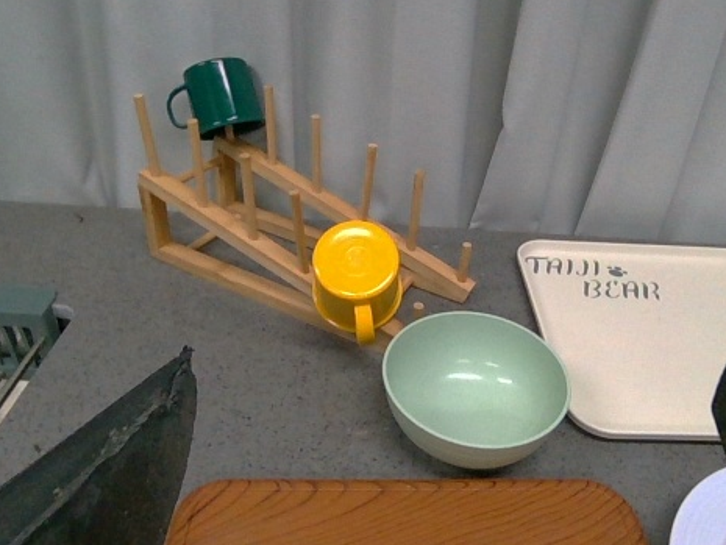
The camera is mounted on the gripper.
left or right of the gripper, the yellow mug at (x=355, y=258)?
left
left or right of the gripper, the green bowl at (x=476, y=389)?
right
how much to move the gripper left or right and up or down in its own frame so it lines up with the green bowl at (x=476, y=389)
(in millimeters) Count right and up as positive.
(59, -269)
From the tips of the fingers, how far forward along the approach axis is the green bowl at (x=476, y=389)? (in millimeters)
307
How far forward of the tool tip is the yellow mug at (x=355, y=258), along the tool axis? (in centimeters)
34
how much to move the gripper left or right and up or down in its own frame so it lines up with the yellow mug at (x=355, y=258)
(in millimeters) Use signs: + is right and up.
(-37, -166)
